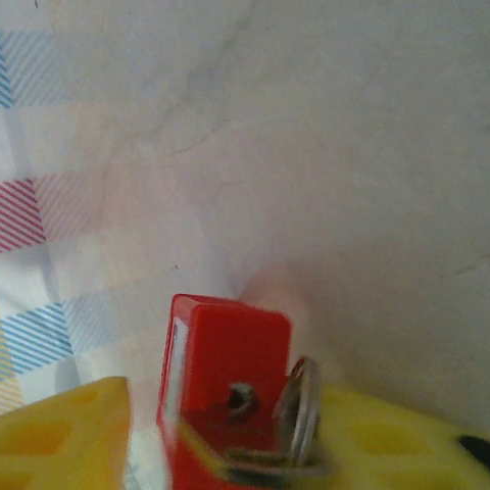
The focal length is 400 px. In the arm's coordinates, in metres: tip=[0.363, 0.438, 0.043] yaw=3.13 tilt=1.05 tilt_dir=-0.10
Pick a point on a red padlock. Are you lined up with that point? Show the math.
Red padlock: pixel (222, 357)
Going straight down, the gripper lands at: (292, 361)
Offset right in the image: about 0.007 m, after correcting for the viewing angle (in raw pixels, the point is left of the landing spot)
Offset up in the image: about 0.016 m
Image right, in the arm's axes = (cos(yaw), sin(yaw)) = (cos(3.13), sin(3.13)) = (-1.000, 0.012)
Image up, in the arm's axes = (-sin(yaw), cos(yaw)) = (-0.012, -1.000)
Move = offset right * image right + offset up * image up = 0.007 * (-1.000, 0.012) + 0.016 * (-0.012, -1.000) = (-0.007, -0.016) m
Target = tip + move = (0.363, 0.438) + (-0.007, -0.016) = (0.356, 0.422) m
Distance to move = sqrt((-0.007)^2 + (-0.016)^2) = 0.017 m
Lined up (within 0.02 m)? 0.017 < 0.02, so yes
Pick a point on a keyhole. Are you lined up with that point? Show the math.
Keyhole: pixel (237, 397)
Going straight down, the gripper lands at: (292, 361)
Offset right in the image: about 0.011 m, after correcting for the viewing angle (in raw pixels, the point is left of the landing spot)
Offset up in the image: about 0.008 m, after correcting for the viewing angle (in raw pixels, the point is below the landing spot)
Image right, in the arm's axes = (cos(yaw), sin(yaw)) = (cos(3.13), sin(3.13)) = (-1.000, 0.012)
Image up, in the arm's axes = (-sin(yaw), cos(yaw)) = (-0.012, -1.000)
Move = offset right * image right + offset up * image up = 0.011 * (-1.000, 0.012) + 0.008 * (-0.012, -1.000) = (-0.011, -0.008) m
Target = tip + move = (0.363, 0.438) + (-0.011, -0.008) = (0.352, 0.430) m
Distance to move = sqrt((-0.011)^2 + (-0.008)^2) = 0.014 m
Lined up (within 0.02 m)? 0.014 < 0.02, so yes
